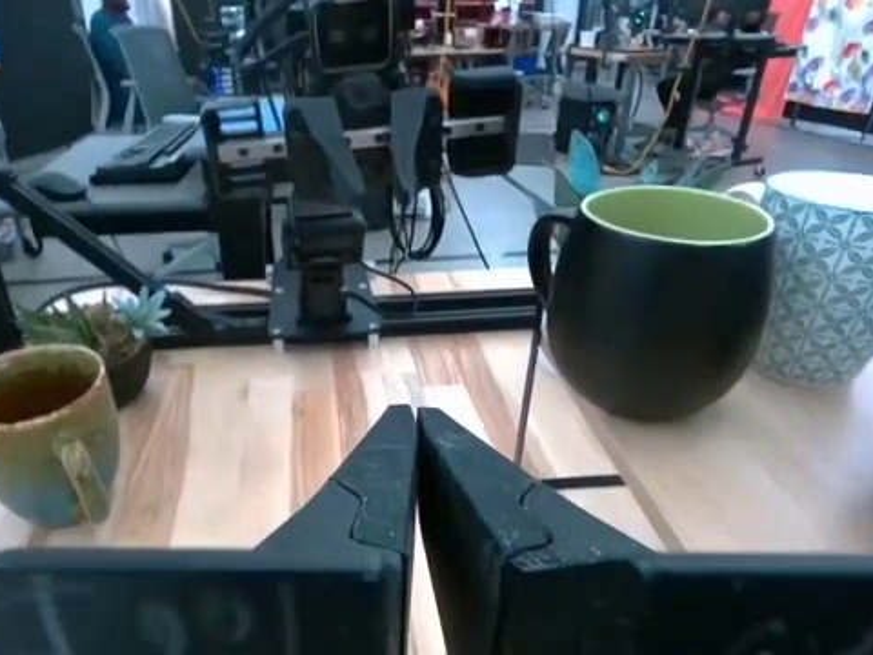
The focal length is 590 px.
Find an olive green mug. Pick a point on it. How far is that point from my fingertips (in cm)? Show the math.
Where the fingertips would meet: pixel (420, 434), depth ≈ 10.9 cm
Olive green mug: pixel (8, 393), depth ≈ 46.2 cm
Ahead = object depth - fingertip depth = 46.2 - 10.9 = 35.3 cm
Right of the fingertips ≈ -29.1 cm
Down from the fingertips ≈ 2.9 cm
Total distance = √(ahead² + right² + down²) = √(35.3² + (-29.1)² + 2.9²) = 45.8 cm
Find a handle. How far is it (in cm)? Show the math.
Location: (71, 453)
Opposite edges: (64, 435), (100, 518)
Apparent size = √((100 - 64)² + (518 - 435)²) = 90 px
Real size ≈ 6.3 cm
Depth = focal length × real size / apparent size = 590 × 6.3 / 90 = 41.3 cm
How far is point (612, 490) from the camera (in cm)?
49.3
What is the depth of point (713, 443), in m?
0.307
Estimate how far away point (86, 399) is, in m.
0.417
